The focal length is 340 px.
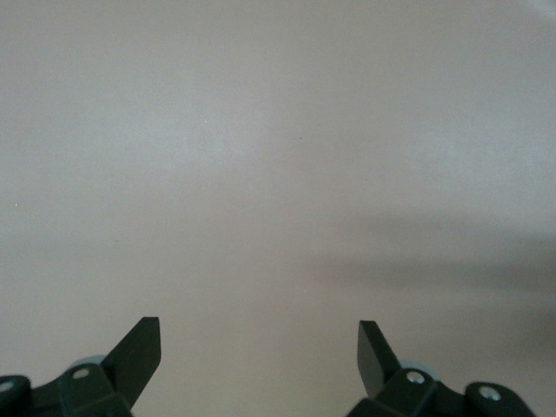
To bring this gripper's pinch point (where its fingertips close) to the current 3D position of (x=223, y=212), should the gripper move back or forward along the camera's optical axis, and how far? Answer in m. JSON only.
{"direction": "forward", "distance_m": 0.433}

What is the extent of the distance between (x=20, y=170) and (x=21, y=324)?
28.9 cm

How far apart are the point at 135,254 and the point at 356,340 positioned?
43.2 cm

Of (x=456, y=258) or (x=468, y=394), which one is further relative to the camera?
(x=456, y=258)

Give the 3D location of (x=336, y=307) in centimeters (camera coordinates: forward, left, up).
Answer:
(60.6, -10.1, -17.1)

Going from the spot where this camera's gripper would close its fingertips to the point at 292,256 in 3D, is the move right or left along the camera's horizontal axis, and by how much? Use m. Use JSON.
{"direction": "right", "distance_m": 0.031}

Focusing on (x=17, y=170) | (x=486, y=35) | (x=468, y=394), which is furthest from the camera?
(x=17, y=170)

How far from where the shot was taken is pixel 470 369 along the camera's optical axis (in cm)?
60.6

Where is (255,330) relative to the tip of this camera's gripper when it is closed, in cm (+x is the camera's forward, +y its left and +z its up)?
(45.1, 3.5, -15.4)

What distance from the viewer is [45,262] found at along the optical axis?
617 millimetres

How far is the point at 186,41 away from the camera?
1.878ft

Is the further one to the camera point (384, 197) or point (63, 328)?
point (63, 328)

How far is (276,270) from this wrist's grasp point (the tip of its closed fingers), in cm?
44.2

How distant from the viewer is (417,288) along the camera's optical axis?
597 millimetres

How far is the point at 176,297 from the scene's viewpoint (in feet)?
2.017

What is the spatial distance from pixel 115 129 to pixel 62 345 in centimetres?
41.9

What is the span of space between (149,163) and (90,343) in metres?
0.358

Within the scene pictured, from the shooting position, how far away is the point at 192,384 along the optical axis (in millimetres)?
629

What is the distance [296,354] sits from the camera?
616 mm

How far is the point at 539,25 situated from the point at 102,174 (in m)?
0.783

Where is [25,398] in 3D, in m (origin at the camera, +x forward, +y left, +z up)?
(0.097, 0.074, -0.054)

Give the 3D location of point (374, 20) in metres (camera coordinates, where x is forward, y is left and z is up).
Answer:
(0.559, -0.157, 0.321)

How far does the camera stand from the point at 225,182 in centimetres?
59.3

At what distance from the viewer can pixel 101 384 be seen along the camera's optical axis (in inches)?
3.88

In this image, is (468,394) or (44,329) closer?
(468,394)

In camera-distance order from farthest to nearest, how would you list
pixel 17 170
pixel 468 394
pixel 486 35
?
pixel 17 170 → pixel 486 35 → pixel 468 394

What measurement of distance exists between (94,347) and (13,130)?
0.421 m
